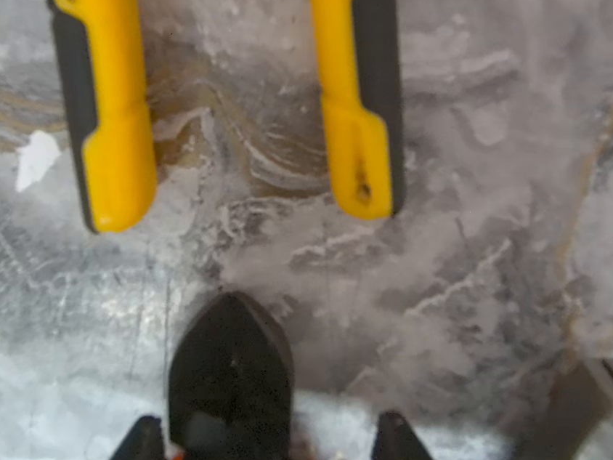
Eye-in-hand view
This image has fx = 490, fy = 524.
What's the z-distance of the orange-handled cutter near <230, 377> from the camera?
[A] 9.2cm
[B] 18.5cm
A
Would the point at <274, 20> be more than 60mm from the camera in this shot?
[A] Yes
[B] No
A
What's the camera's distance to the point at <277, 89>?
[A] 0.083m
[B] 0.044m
A
